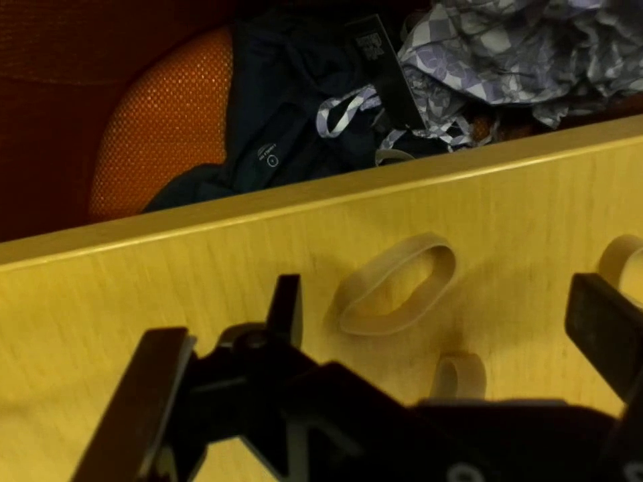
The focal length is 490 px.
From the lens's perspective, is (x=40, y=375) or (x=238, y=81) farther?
(x=238, y=81)

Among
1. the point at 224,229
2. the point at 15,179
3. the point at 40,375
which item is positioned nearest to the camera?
the point at 224,229

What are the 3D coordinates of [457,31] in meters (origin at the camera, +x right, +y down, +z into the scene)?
(0.085, -0.131, 0.303)

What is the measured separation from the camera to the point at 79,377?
0.684ft

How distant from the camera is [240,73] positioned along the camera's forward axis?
41.4 cm

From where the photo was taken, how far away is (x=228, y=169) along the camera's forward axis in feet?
1.469

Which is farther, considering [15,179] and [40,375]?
[15,179]

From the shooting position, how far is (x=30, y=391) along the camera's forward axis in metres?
0.210

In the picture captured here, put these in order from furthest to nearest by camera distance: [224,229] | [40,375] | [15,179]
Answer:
[15,179]
[40,375]
[224,229]

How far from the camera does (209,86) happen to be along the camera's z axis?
451mm

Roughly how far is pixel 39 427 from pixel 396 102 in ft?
1.032

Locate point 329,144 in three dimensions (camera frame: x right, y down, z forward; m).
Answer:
(0.007, -0.083, 0.419)

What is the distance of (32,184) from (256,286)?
10.95 inches

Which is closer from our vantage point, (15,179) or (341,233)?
(341,233)

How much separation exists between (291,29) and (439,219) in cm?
26.6

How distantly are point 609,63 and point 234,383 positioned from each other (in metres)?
0.268

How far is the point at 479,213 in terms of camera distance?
18.9 cm

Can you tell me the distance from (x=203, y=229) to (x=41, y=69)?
229 mm

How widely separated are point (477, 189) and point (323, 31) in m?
0.253

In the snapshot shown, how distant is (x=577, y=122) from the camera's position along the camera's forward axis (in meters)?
0.375

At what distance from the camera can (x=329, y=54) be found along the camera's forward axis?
0.388 metres

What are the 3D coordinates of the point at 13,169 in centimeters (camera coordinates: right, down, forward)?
(-21.7, -5.1, 36.0)

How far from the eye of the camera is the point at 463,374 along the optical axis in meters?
0.200
